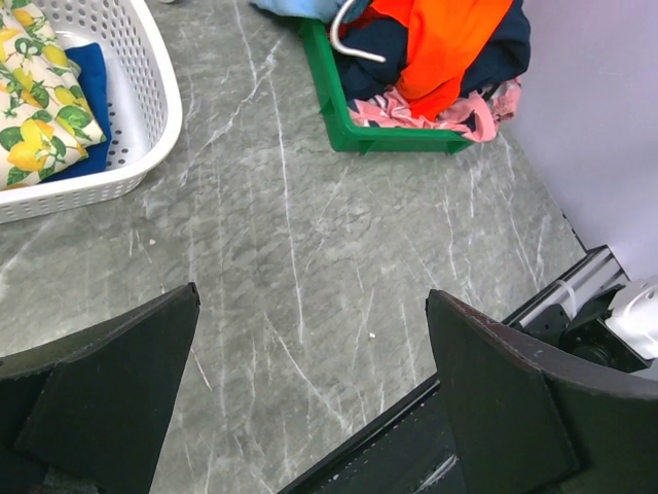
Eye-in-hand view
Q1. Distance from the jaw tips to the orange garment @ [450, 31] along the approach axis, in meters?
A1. 0.357 meters ahead.

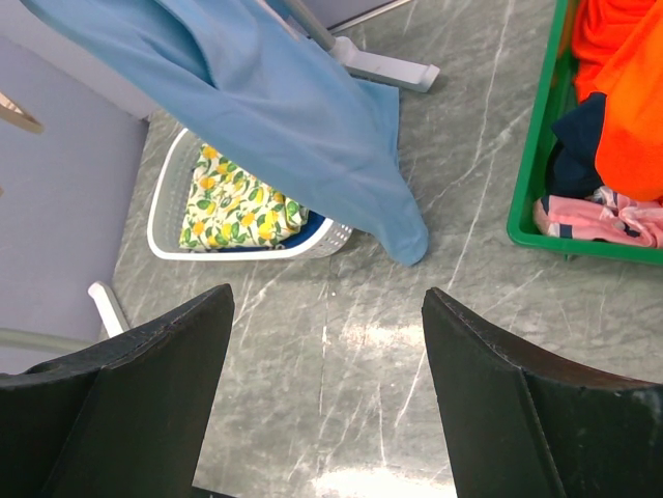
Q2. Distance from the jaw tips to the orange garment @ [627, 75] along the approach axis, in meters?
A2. 0.190 meters ahead.

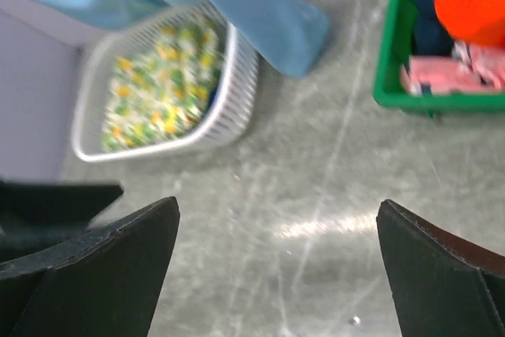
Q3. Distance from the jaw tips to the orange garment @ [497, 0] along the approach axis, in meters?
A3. 0.151 meters ahead.

